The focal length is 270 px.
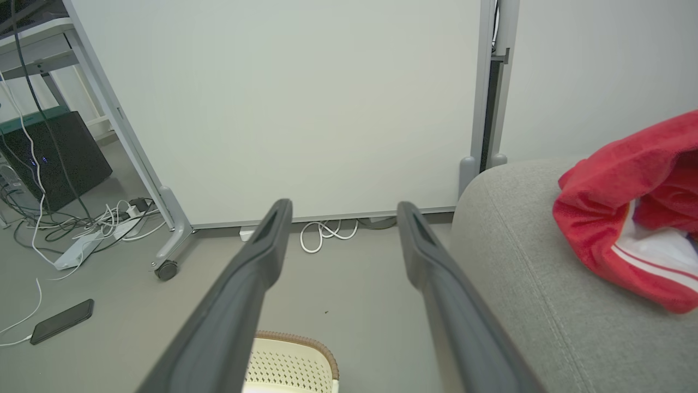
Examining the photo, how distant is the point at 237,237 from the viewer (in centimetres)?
97.7

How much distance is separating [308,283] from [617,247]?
2.153ft

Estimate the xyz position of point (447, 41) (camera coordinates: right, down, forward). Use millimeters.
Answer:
(225, -339, 587)

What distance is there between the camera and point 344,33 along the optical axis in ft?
1.96

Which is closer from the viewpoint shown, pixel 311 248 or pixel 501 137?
pixel 501 137

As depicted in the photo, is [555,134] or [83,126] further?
[83,126]

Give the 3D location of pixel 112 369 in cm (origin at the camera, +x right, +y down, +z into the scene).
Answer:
(-56.0, 42.1, 59.9)

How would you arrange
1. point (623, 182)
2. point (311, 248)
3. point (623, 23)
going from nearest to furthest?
point (623, 182)
point (623, 23)
point (311, 248)

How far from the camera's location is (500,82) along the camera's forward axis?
24.45 inches

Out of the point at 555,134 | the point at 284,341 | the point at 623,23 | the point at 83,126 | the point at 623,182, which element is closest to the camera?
the point at 623,182

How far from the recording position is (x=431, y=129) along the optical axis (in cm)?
69.5

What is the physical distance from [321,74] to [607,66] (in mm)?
660

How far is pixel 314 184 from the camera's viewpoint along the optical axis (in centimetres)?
81.5

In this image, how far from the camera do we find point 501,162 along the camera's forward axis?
0.72 m

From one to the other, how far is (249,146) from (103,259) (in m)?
0.79

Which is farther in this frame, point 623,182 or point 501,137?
point 501,137

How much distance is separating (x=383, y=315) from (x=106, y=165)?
222.6 cm

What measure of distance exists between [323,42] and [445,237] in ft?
2.06

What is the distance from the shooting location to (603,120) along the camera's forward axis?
2.085 feet

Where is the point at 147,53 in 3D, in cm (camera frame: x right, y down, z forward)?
(-50.6, -35.5, 65.6)

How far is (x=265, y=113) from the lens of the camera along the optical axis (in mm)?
712

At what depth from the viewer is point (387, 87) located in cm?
65.0

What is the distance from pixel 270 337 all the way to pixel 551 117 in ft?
2.62
